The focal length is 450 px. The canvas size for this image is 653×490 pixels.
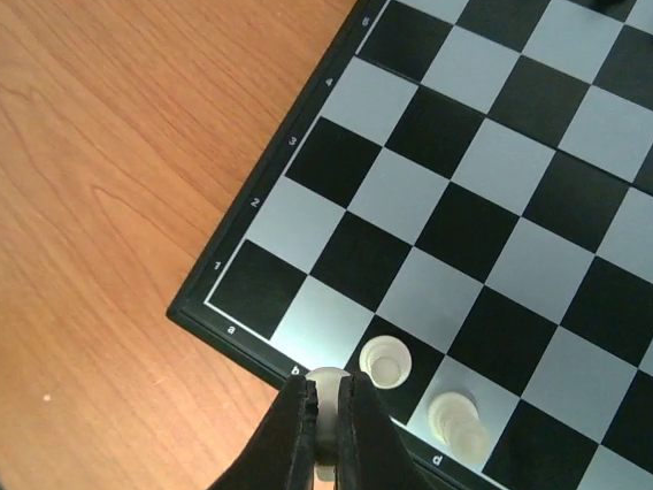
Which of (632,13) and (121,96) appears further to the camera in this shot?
(121,96)

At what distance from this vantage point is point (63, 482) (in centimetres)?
20.0

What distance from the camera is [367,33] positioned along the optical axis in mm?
202

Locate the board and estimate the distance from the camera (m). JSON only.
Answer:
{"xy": [497, 198], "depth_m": 0.183}

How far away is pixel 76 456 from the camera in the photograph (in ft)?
0.662

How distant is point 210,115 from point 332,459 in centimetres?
18.4

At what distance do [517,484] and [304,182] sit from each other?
143 mm

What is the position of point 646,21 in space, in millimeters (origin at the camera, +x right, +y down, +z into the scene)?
(135, -94, 188)

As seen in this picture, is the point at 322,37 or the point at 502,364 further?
the point at 322,37

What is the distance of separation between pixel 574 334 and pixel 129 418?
0.191 metres

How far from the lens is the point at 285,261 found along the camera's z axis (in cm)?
18.9

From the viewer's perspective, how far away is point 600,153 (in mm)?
181

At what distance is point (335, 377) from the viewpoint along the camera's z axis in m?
0.093

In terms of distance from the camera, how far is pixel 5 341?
214mm

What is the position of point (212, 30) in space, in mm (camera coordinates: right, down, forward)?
(-59, -110, 228)

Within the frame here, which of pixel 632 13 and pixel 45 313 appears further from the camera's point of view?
pixel 45 313

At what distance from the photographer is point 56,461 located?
202 millimetres

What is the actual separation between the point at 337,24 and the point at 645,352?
0.195 meters
